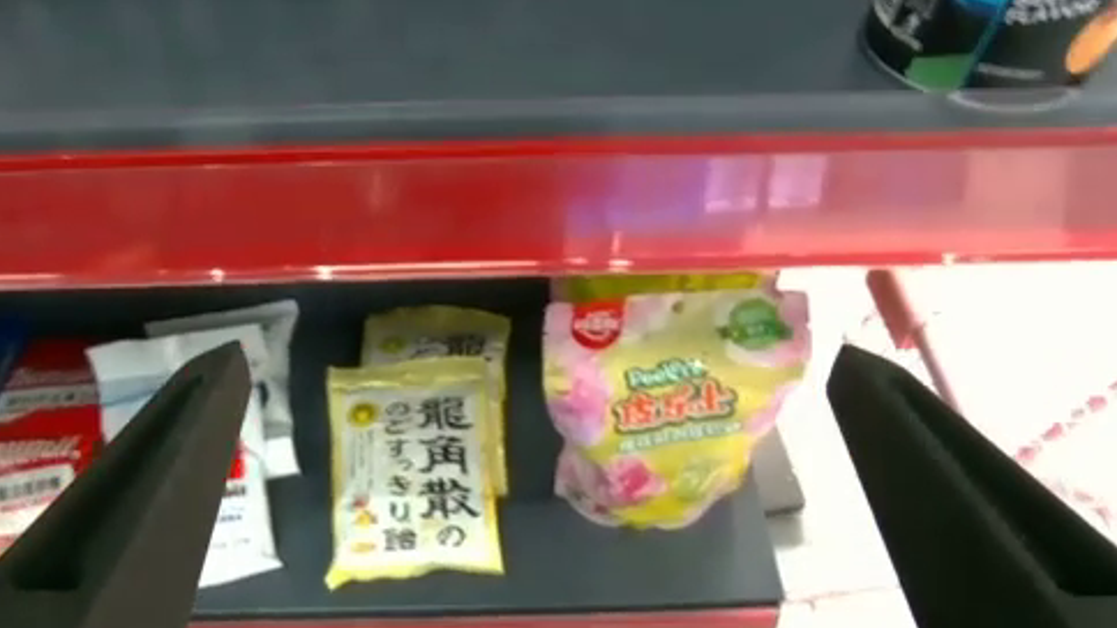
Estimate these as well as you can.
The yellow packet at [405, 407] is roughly 12.3 cm across.
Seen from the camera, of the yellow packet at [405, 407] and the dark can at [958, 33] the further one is the yellow packet.
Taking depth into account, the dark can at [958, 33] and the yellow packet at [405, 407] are 46.5 cm apart.
